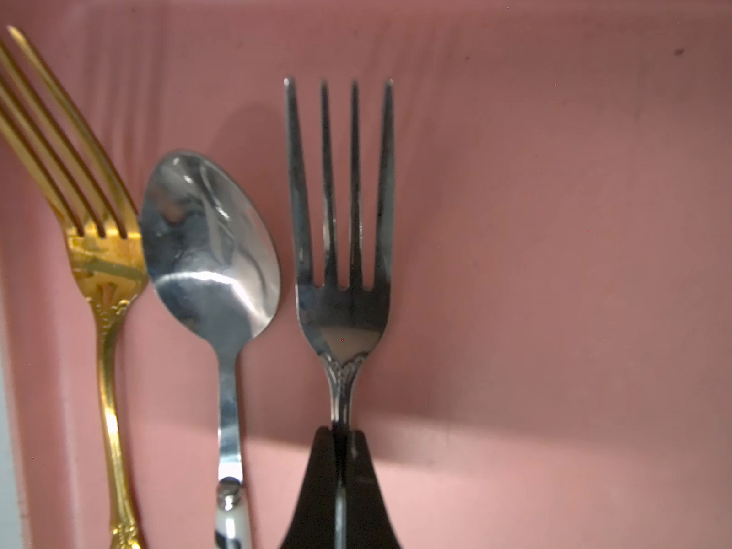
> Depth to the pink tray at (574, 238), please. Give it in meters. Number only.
0.091
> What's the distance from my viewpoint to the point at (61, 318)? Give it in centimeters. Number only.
9.4
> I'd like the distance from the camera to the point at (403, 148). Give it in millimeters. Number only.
86
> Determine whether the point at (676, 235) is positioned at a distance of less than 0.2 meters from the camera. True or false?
true
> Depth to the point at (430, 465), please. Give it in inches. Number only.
4.1
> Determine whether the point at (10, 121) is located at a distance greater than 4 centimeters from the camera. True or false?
true
